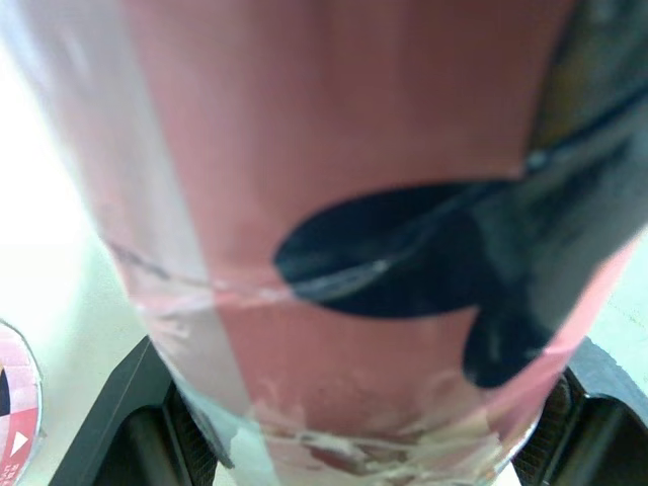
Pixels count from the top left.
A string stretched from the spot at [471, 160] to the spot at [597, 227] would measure 3.2 centimeters.
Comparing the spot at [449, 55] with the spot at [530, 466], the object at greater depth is the spot at [530, 466].
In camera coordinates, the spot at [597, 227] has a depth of 6.4 centimeters.
